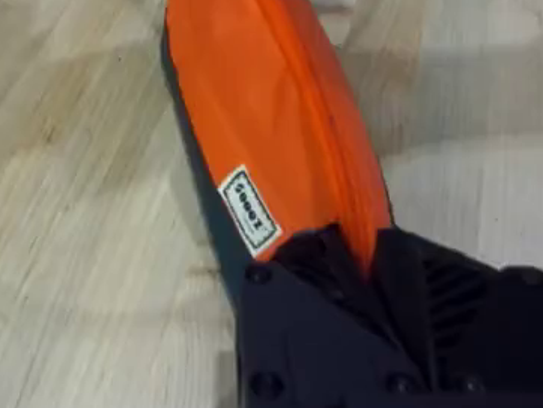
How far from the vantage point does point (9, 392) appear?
0.232 meters

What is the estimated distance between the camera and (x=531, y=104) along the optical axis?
341 millimetres

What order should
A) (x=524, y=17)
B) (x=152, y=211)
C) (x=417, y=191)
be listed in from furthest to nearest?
(x=524, y=17), (x=417, y=191), (x=152, y=211)

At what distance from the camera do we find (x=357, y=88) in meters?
0.336

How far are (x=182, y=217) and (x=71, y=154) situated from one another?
74 mm

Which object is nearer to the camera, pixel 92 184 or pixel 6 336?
pixel 6 336

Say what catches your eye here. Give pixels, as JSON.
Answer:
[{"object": "orange fabric", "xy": [263, 91]}]

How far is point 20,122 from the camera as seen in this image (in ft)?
0.993

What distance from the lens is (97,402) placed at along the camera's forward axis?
0.234m

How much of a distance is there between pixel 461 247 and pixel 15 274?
22.3 centimetres

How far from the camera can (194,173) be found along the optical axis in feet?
0.970

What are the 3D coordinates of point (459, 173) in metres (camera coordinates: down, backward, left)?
(-0.017, -0.311, -0.103)

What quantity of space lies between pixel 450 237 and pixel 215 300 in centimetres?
12.6

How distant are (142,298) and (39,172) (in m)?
0.094

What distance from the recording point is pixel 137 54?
0.335m

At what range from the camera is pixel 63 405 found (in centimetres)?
23.2

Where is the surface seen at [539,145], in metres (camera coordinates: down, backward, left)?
(-0.034, -0.326, -0.152)

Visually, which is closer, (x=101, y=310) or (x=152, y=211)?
(x=101, y=310)
